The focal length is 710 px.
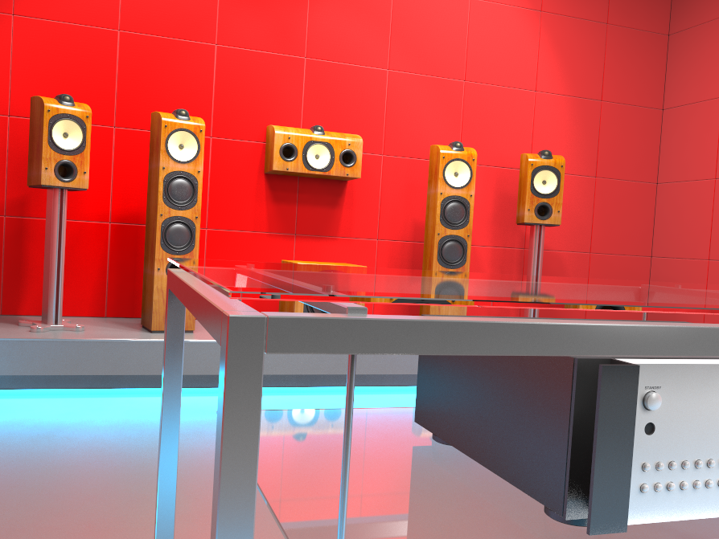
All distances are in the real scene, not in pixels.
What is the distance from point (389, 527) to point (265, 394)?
2.74 metres

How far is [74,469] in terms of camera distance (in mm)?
2119

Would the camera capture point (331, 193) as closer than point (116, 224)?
No

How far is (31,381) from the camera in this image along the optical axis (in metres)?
3.11

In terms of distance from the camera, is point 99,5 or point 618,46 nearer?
point 99,5

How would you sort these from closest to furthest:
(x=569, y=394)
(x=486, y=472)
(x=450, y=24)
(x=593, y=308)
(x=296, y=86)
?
(x=593, y=308)
(x=569, y=394)
(x=486, y=472)
(x=296, y=86)
(x=450, y=24)

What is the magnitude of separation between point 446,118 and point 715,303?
150 inches

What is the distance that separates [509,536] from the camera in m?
0.61

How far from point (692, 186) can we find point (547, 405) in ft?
14.5

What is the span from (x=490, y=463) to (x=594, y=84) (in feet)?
14.4

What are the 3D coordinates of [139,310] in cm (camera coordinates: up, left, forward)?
(-22, 118, 381)

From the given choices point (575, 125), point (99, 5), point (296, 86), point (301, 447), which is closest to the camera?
point (301, 447)

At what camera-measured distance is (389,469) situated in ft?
2.56

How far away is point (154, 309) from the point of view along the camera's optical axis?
10.8 feet

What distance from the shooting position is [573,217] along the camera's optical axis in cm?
466

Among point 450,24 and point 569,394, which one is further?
point 450,24

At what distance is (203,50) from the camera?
3.84m

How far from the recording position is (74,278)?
145 inches

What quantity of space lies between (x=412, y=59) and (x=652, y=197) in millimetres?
1940

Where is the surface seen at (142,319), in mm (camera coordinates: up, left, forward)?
(-242, 1051, 3453)

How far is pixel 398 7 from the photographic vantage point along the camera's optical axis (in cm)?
419

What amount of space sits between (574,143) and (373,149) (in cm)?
139

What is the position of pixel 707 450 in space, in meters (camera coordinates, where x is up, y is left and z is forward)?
(-0.16, -0.31, 0.64)
